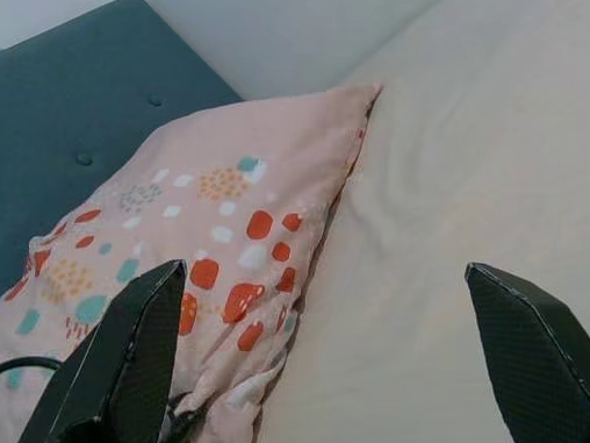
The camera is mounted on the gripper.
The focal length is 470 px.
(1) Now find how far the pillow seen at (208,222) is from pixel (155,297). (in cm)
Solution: around 42.5 centimetres
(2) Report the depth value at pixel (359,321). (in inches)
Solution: around 15.5 inches
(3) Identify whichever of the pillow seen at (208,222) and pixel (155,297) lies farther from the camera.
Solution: the pillow seen at (208,222)
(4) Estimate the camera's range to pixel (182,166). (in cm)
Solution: around 59.8 centimetres
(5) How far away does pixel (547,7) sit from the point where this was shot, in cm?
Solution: around 49.3 centimetres
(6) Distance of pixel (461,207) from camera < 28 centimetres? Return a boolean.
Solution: false
